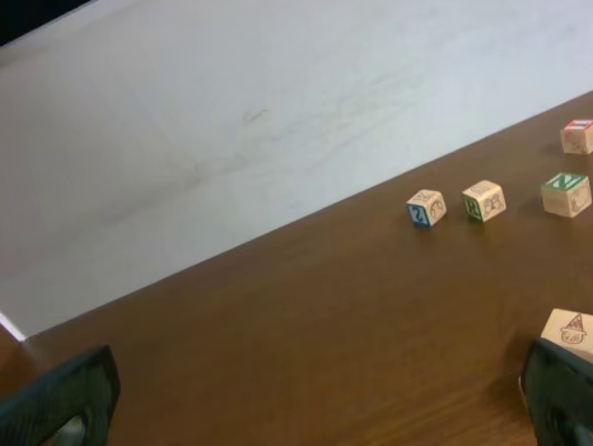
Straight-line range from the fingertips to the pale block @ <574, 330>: 23 cm.
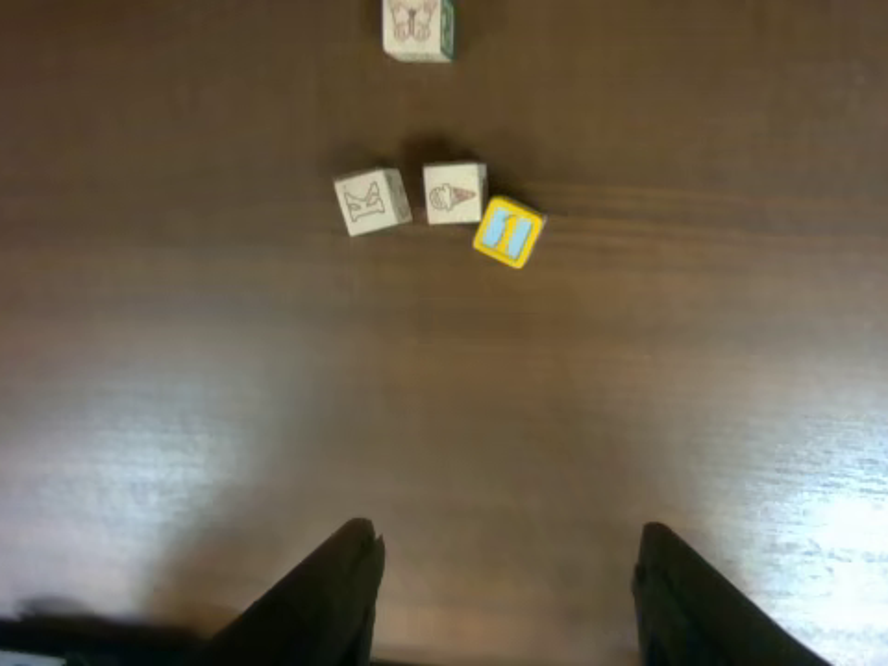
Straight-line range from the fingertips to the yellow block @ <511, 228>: 25 cm.
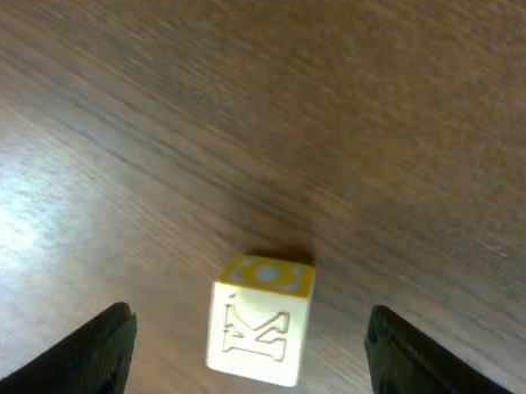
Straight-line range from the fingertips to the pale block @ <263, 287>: 2 cm.
